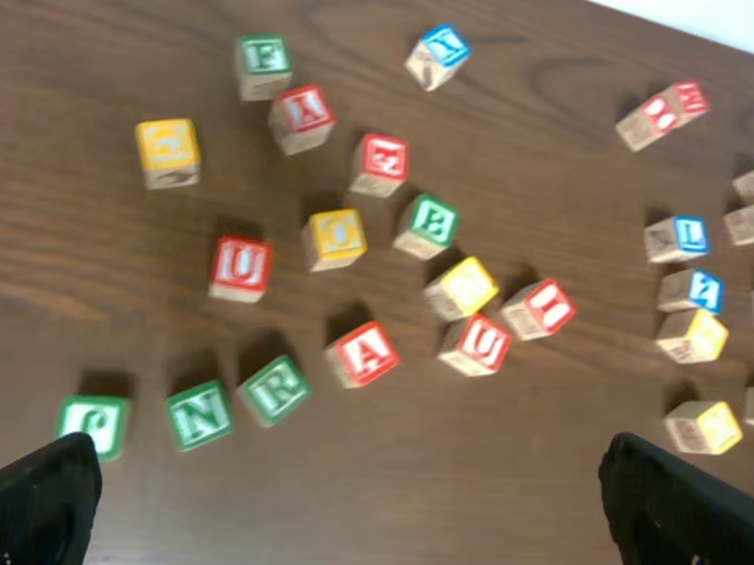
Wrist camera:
[request] Looking at this photo, which direction (right or left) should the gripper shift to line up with the numbered cube at [165, 138]?
[reply] Left
[request] The red-lettered cube at [239, 280] must be brought in line with the gripper. Does it move left or right in the image?
[reply] Right
[request] Which vertical direction in the frame gets the red-lettered cube at [239, 280] over to the numbered cube at [165, 138]?
[reply] Up
